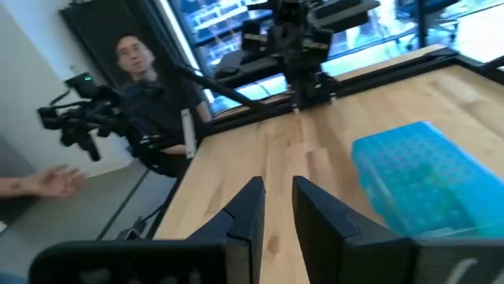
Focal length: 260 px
(1) Does the box at pixel (426, 177) lie left or right of the jaws? Tell me briefly.
Solution: Right for the box at pixel (426, 177).
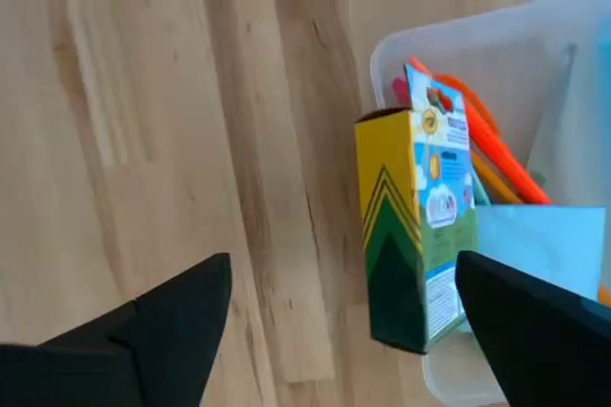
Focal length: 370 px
(2) Does the light-blue notepad at pixel (540, 244) lie left or right of the jaws? Tell me briefly.
Solution: Right for the light-blue notepad at pixel (540, 244).
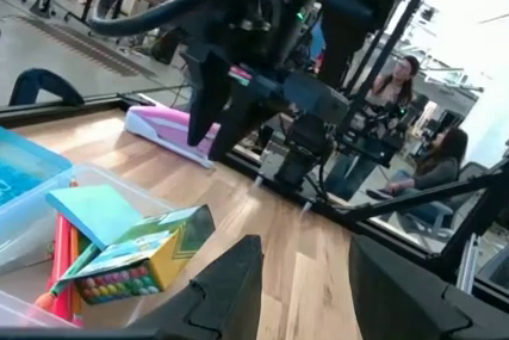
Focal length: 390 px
(3) Does the box at pixel (12, 280) lie left or right of the jaws? Tell me briefly.
Solution: Left for the box at pixel (12, 280).
